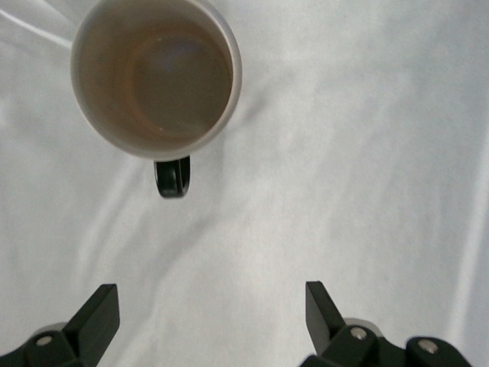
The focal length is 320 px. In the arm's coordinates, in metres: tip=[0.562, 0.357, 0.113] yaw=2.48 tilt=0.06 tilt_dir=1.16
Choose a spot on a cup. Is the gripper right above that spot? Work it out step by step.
Cup: pixel (155, 60)
Going straight down, the gripper lands at: (218, 217)
Gap right in the picture ≈ -0.044 m
Gap up in the picture ≈ 0.128 m
Picture right, in the arm's axes = (cos(yaw), sin(yaw)) = (cos(2.48), sin(2.48)) = (-0.789, 0.614)
Picture up, in the arm's axes = (-sin(yaw), cos(yaw)) = (-0.614, -0.789)
Move = gap right · picture right + gap up · picture up = -0.044 · (-0.789, 0.614) + 0.128 · (-0.614, -0.789) = (-0.044, -0.128) m
Goal = tip + move = (0.562, 0.357) + (-0.044, -0.128) = (0.518, 0.229) m
Length of the move = √((-0.044)² + (-0.128)²) = 0.135 m
Lined up (within 0.02 m)? 0.135 ≥ 0.02, so no
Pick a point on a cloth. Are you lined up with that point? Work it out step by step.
Cloth: pixel (345, 177)
Going straight down, the gripper lands at: (218, 217)
Gap right in the picture ≈ 0.109 m
Gap up in the picture ≈ 0.034 m
Picture right, in the arm's axes = (cos(yaw), sin(yaw)) = (cos(2.48), sin(2.48)) = (-0.789, 0.614)
Picture up, in the arm's axes = (-sin(yaw), cos(yaw)) = (-0.614, -0.789)
Move = gap right · picture right + gap up · picture up = 0.109 · (-0.789, 0.614) + 0.034 · (-0.614, -0.789) = (-0.107, 0.040) m
Goal = tip + move = (0.562, 0.357) + (-0.107, 0.040) = (0.455, 0.397) m
Length of the move = √((-0.107)² + 0.040²) = 0.114 m
Lined up (within 0.02 m)? 0.114 ≥ 0.02, so no
